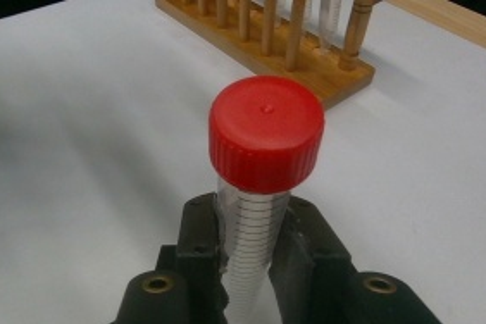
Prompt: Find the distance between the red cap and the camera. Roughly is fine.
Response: approx. 6cm

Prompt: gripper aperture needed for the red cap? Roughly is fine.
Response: approx. 2cm

